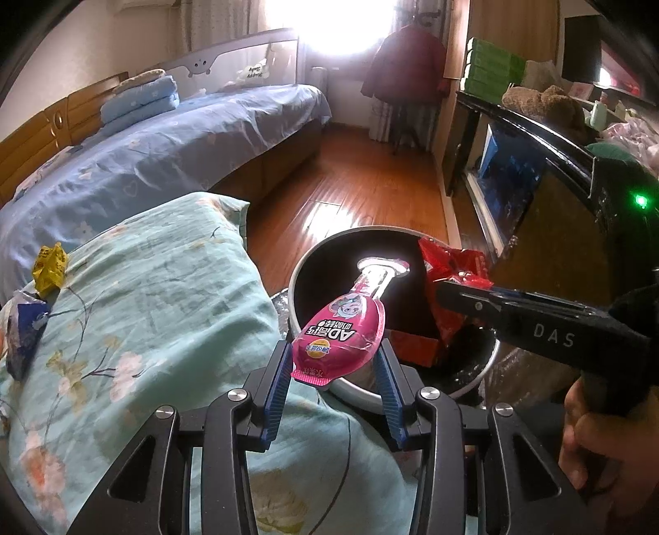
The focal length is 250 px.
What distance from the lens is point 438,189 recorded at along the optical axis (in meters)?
1.405

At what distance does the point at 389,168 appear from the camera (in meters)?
1.539

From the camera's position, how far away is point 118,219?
37.4cm

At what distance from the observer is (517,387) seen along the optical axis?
386 millimetres

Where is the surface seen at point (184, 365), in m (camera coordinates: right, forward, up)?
(-0.093, 0.134, -0.052)

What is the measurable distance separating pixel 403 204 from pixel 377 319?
4.021 ft

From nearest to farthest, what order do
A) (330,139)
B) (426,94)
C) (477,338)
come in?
(477,338) < (426,94) < (330,139)

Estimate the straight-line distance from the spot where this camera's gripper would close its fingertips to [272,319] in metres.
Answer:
0.065

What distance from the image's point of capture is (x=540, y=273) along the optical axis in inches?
12.32

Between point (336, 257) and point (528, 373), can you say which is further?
point (528, 373)

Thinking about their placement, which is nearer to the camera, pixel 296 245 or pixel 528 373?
pixel 528 373

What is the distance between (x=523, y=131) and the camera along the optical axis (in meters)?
0.382

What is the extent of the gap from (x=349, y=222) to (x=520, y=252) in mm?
774

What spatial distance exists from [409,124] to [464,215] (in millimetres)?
1505

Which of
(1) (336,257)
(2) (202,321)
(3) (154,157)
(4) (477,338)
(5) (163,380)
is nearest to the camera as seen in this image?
(5) (163,380)

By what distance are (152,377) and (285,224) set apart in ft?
3.185

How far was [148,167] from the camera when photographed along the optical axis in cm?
42.2

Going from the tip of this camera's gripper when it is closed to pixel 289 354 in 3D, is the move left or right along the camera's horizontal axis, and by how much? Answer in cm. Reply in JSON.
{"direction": "left", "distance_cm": 1.9}

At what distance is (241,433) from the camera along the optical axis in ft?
0.208

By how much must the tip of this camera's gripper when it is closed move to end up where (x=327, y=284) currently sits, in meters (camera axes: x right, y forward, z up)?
(-0.006, 0.143, 0.033)

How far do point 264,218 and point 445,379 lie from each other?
1009 mm

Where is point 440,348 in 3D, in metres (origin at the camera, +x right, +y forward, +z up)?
(0.116, 0.251, -0.071)

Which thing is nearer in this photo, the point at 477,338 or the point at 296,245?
the point at 477,338

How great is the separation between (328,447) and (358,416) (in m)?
0.049

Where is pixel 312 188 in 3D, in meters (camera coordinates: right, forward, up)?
(-0.109, 1.264, 0.492)

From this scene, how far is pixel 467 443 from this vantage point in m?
0.063

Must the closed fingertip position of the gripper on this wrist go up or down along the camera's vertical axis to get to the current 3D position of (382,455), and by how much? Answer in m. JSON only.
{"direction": "down", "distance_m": 0.073}
